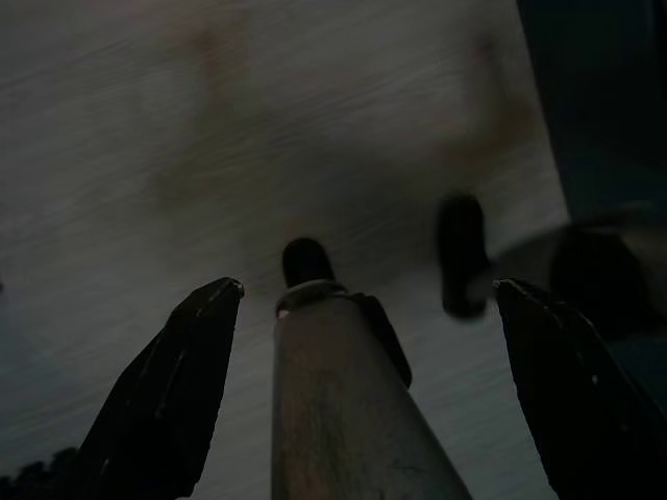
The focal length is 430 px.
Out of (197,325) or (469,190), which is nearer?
(197,325)

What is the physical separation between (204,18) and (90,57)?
15.4cm

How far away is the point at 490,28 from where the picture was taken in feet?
1.959

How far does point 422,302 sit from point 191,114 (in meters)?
0.415

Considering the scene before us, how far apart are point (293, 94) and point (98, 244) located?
1.079 feet

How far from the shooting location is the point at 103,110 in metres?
0.547

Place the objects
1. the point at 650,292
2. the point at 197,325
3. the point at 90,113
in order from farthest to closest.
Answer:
1. the point at 90,113
2. the point at 650,292
3. the point at 197,325

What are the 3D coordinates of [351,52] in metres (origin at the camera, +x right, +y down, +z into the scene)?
(0.020, -0.268, 0.578)

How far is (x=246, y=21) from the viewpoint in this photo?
561mm

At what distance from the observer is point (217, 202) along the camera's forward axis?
57.7 cm

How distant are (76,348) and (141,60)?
1.286ft

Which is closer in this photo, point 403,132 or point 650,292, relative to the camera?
point 650,292

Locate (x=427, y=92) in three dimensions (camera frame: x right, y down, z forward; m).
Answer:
(0.127, -0.220, 0.595)

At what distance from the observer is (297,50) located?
0.570m

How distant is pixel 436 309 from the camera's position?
62.6 centimetres

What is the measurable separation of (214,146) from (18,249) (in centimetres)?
28.5

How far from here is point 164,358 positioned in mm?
75

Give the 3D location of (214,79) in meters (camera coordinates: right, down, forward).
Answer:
(-0.163, -0.225, 0.563)

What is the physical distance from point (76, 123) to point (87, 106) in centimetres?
2.5

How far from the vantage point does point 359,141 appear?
1.938ft

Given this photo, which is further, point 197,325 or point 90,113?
point 90,113

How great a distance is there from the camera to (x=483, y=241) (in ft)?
1.979

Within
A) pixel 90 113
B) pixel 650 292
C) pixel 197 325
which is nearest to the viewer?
pixel 197 325
